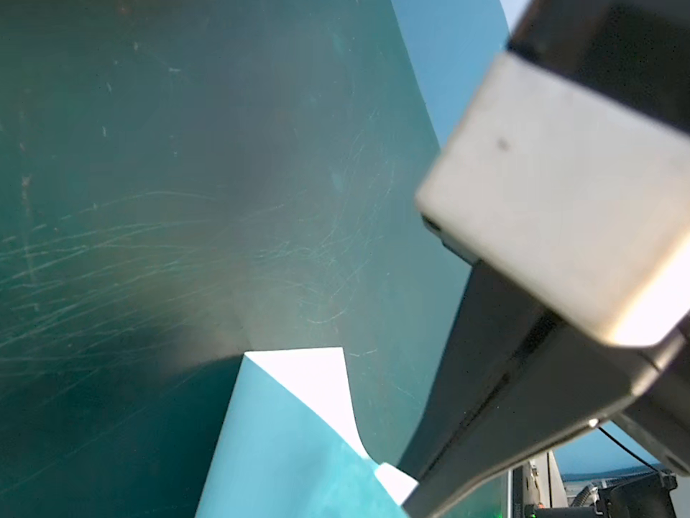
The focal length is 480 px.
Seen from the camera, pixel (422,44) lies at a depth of 55.8 cm.
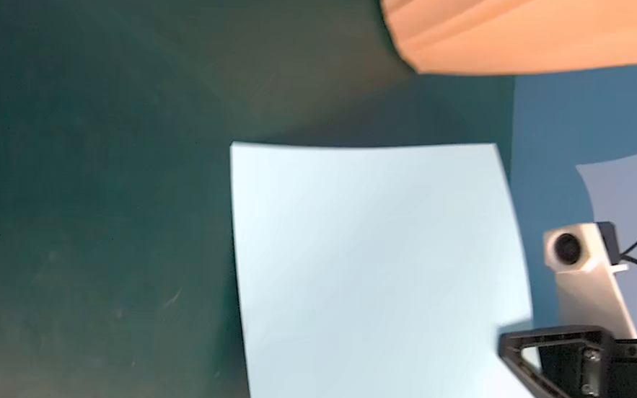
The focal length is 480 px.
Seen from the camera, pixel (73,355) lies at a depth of 20.7 cm.
